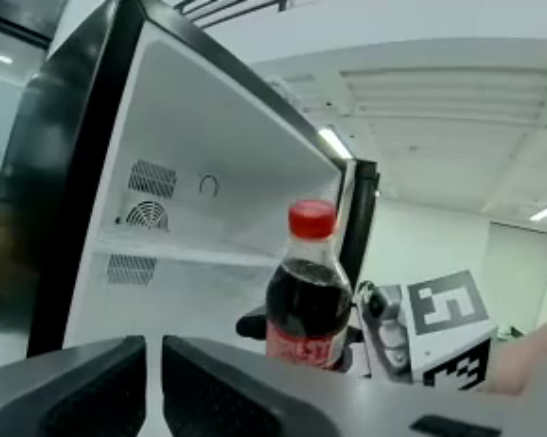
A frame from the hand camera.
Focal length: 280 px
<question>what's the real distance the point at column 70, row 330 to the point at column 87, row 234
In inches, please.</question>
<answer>2.5 inches</answer>
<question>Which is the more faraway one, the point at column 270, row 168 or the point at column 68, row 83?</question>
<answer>the point at column 270, row 168</answer>
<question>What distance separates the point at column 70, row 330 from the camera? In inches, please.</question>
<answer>5.5 inches</answer>
